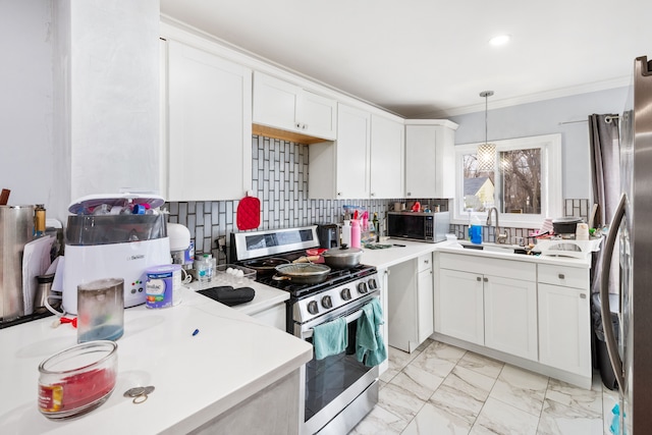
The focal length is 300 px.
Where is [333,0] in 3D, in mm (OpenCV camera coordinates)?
(40, -1134, 1587)

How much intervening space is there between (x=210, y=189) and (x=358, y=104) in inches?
61.8

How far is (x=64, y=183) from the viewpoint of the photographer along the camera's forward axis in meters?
1.16

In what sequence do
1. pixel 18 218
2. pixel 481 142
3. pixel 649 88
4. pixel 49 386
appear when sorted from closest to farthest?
pixel 49 386 → pixel 649 88 → pixel 18 218 → pixel 481 142

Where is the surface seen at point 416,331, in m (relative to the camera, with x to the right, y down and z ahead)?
(0.79, 1.00, 2.66)

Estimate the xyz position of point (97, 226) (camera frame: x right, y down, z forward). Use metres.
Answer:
(-0.75, 0.03, 1.00)

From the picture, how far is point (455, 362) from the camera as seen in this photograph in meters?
2.54

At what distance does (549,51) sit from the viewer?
82.7 inches

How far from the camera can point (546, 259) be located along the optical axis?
7.52 ft

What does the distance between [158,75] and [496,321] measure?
2.87m

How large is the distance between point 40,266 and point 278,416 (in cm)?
96

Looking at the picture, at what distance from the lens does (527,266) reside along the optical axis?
2381 millimetres

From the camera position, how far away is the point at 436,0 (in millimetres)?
1582

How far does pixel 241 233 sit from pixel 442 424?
173 cm

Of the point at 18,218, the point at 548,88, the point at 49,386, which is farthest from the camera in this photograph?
the point at 548,88

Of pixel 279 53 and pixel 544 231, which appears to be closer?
pixel 279 53

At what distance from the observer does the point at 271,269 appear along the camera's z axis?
185cm

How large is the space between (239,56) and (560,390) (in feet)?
10.2

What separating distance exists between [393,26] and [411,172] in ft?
5.54

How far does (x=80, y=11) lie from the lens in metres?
1.09

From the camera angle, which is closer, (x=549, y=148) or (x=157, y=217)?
(x=157, y=217)

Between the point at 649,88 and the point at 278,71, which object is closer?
the point at 649,88

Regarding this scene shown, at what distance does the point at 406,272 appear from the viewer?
2.71m
